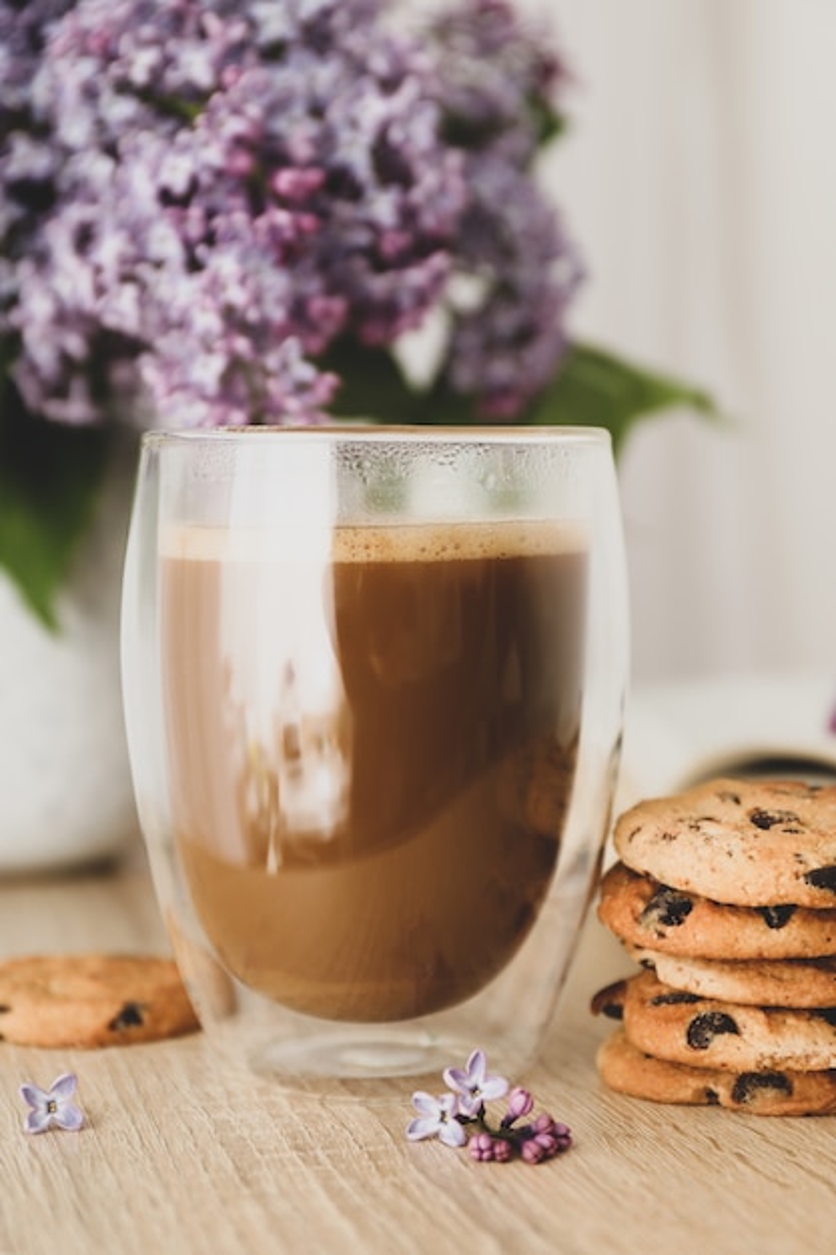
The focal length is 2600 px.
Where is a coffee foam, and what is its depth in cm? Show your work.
Position in the image: (377, 540)
Endpoints: (161, 548), (586, 536)
Size in the image = √((586 − 161)² + (548 − 536)²) = 425 px
Real size ≈ 7.3 cm
Distance = focal length × real size ÷ size in the image = 2600 × 7.3 ÷ 425 = 44.7 cm
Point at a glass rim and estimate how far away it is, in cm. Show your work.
Position in the image: (383, 434)
Endpoints: (143, 434), (608, 434)
Size in the image = 608 − 143 = 465 px
Real size ≈ 8.0 cm
Distance = focal length × real size ÷ size in the image = 2600 × 8.0 ÷ 465 = 44.7 cm
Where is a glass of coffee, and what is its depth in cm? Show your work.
Position in the image: (375, 732)
Endpoints: (369, 1075), (375, 432)
Size in the image = √((375 − 369)² + (1075 − 432)²) = 643 px
Real size ≈ 11.3 cm
Distance = focal length × real size ÷ size in the image = 2600 × 11.3 ÷ 643 = 45.7 cm
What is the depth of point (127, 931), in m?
0.571
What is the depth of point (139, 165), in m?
0.506
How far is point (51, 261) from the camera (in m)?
0.533
